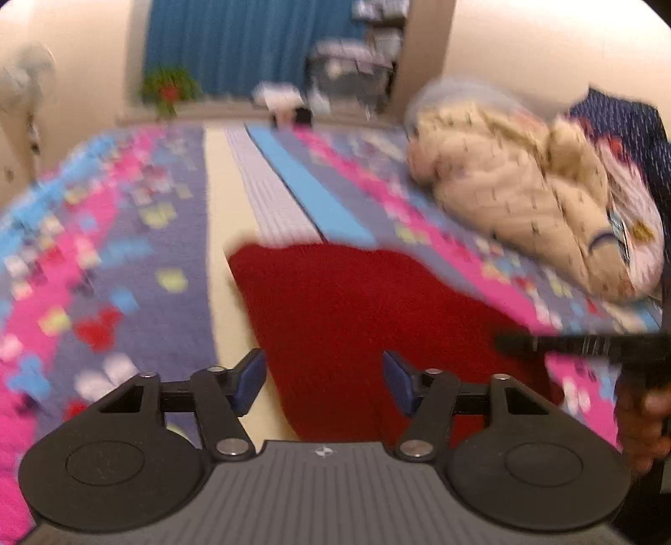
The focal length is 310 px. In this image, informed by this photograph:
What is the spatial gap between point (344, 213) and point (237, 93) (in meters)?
2.189

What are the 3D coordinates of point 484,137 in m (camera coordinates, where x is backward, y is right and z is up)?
(-0.731, 0.443, 0.404)

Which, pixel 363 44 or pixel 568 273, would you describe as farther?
pixel 363 44

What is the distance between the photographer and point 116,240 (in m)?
0.454

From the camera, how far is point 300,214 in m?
0.632

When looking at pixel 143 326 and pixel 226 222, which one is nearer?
pixel 143 326

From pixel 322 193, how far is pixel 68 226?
60.1 centimetres

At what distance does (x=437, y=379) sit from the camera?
3.68 inches

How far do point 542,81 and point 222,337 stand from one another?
215.4cm

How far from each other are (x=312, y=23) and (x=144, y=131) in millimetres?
1840

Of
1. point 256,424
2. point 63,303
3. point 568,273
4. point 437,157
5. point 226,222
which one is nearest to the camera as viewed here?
point 256,424

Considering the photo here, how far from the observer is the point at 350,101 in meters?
2.036

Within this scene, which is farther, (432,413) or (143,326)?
(143,326)

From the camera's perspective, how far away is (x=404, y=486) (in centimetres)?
4.8

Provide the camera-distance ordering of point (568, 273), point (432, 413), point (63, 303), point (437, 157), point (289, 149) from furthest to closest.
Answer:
point (289, 149) > point (437, 157) > point (568, 273) > point (63, 303) > point (432, 413)

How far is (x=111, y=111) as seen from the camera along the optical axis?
4.559 feet

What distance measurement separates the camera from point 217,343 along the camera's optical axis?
32.0 cm

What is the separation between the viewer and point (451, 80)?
3.022 feet

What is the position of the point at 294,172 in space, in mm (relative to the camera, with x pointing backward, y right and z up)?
(-871, -96, 317)

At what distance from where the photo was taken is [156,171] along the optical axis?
755 mm

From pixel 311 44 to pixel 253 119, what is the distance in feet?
3.411

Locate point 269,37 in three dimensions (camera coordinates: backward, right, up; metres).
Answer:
(-1.939, -0.472, 1.983)

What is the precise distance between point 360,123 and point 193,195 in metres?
1.813
